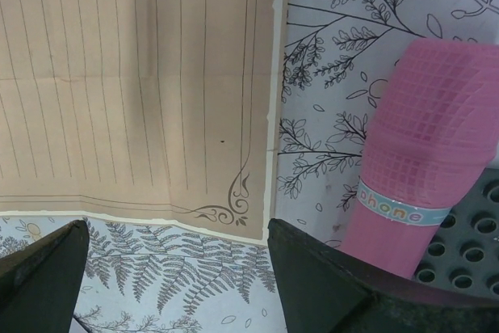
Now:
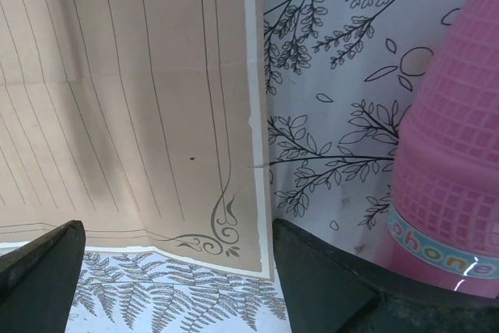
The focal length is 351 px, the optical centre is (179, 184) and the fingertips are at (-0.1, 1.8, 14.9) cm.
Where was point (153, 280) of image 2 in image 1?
[168, 253]
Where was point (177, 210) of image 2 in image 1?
[202, 184]
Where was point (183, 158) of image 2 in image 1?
[216, 141]
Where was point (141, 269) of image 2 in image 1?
[159, 241]
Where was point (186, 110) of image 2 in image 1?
[224, 105]
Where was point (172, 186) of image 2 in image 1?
[203, 164]
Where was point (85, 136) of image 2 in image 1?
[141, 121]
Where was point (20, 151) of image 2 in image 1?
[80, 130]
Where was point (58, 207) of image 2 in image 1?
[101, 180]
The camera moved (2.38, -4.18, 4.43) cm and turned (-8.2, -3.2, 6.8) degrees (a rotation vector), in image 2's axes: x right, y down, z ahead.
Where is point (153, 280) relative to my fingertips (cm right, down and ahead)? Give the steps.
In image 1: (168, 253)
Lens distortion: small
Without the rotation = (168, 253) rotated by (8.2, 3.2, -6.8) degrees = (193, 202)
Parallax in y = 202 − 280 = -78 px
Pixels from centre = 202 − 184 = 18 px
Depth = (focal length × move down − pixels from centre × move ahead) ÷ parallax = (351 × (-4.18) − 18 × 4.43) ÷ (-78) = (-1467.18 − 79.74) ÷ (-78) = -1546.92 ÷ (-78) = 19.8 cm
Right of the camera = (x − centre x) × depth ÷ focal length = (153 − 179) × 19.8 ÷ 351 = -1.5 cm
Down from the camera = (y − centre y) × depth ÷ focal length = (280 − 184) × 19.8 ÷ 351 = 5.4 cm
Offset = (right, down, depth) − fingertips = (-1.5, 5.4, 19.8) − (-0.1, 1.8, 14.9) = (-1.4, 3.6, 4.9) cm
Between the fingers? no
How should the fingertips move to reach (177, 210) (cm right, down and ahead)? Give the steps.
In image 1: (202, 184)
Lens distortion: small
Without the rotation = (202, 184) rotated by (8.2, 3.2, -6.8) degrees = (219, 129)
Parallax in y = 129 − 210 = -81 px
Pixels from centre = 129 − 184 = -55 px
Depth = (focal length × move down − pixels from centre × move ahead) ÷ parallax = (351 × (-4.18) − (-55) × 4.43) ÷ (-81) = (-1467.18 − (-243.65)) ÷ (-81) = -1223.53 ÷ (-81) = 15.1 cm
Right of the camera = (x − centre x) × depth ÷ focal length = (177 − 179) × 15.1 ÷ 351 = -0.1 cm
Down from the camera = (y − centre y) × depth ÷ focal length = (210 − 184) × 15.1 ÷ 351 = 1.1 cm
Offset = (right, down, depth) − fingertips = (-0.1, 1.1, 15.1) − (-0.1, 1.8, 14.9) = (0.0, -0.7, 0.2) cm
Between the fingers? maybe
